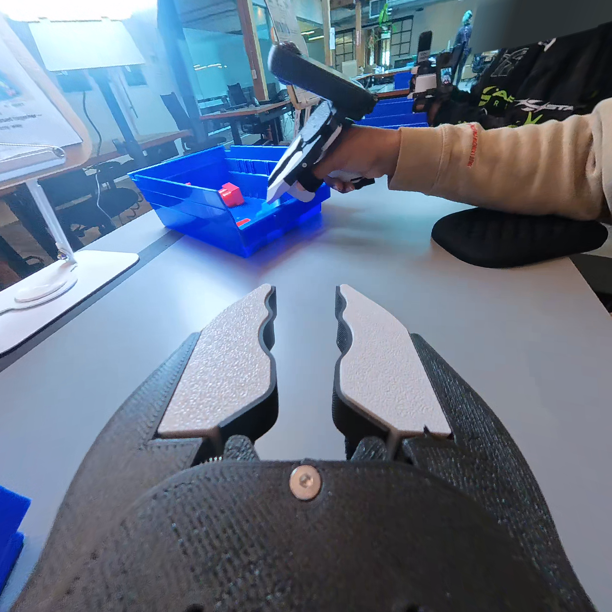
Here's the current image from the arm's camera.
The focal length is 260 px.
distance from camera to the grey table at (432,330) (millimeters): 241
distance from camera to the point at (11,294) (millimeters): 383
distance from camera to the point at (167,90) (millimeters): 4873
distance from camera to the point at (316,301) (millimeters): 294
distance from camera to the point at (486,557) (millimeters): 41
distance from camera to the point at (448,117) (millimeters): 849
